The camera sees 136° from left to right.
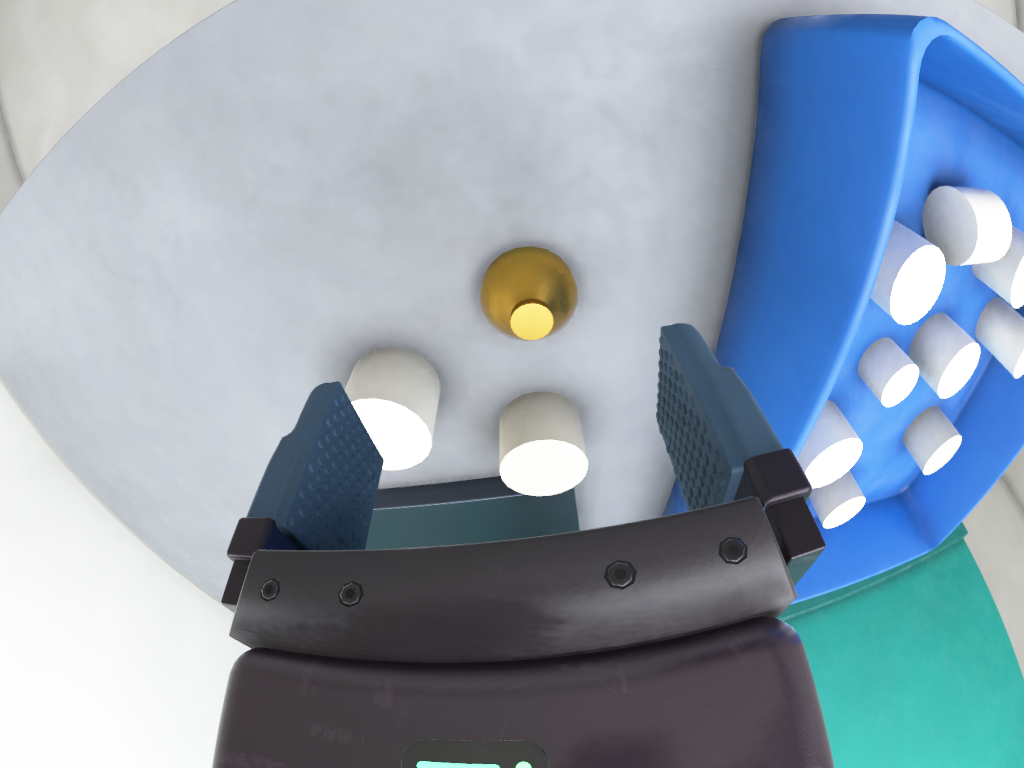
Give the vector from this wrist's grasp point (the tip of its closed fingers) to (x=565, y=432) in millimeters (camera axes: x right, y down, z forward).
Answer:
(39, 28, 163)

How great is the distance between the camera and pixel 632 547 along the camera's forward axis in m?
0.06

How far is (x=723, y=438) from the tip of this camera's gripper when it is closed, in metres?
0.07

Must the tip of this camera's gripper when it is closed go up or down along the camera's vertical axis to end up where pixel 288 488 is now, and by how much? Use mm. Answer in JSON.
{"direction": "down", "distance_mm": 20}

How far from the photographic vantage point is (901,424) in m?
0.36

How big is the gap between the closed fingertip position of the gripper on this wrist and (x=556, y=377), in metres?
0.19

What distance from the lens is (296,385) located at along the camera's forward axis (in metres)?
0.32

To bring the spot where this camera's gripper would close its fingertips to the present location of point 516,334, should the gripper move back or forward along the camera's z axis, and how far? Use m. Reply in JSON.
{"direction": "forward", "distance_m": 0.112}

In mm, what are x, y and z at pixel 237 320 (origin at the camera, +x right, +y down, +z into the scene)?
(-205, -47, 274)

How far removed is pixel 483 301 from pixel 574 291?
2.16 inches

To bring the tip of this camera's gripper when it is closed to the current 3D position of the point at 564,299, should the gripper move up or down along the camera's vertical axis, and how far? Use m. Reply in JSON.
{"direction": "up", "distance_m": 0.055}

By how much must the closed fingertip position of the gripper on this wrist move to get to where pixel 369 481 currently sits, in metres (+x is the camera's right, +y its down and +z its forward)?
(-0.044, 0.026, 0.000)

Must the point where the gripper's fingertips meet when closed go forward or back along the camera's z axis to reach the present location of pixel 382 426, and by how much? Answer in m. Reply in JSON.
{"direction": "forward", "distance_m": 0.136}

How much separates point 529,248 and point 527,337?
0.05 m

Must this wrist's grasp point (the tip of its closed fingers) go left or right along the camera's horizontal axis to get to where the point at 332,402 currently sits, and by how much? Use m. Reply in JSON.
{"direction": "left", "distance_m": 0.050}

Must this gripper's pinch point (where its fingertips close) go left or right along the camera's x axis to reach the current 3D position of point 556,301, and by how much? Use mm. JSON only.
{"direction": "right", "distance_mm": 28}

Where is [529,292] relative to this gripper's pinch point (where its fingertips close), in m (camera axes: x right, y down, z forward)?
(0.012, -0.056, 0.105)

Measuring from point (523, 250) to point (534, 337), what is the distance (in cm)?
5.3

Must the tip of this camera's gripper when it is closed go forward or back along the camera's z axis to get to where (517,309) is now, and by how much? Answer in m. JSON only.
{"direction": "forward", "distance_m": 0.102}

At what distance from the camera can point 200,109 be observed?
0.18 m
